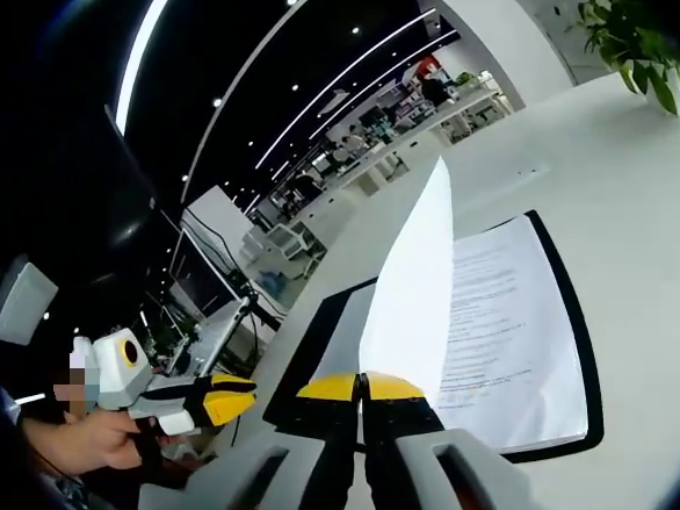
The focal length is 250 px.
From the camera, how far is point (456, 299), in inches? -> Roughly 10.5 in from the viewpoint.
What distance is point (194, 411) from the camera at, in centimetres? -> I'd say 15.4 cm.
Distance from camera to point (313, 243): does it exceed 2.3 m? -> yes
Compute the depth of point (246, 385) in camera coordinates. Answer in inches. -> Approximately 8.2 in.
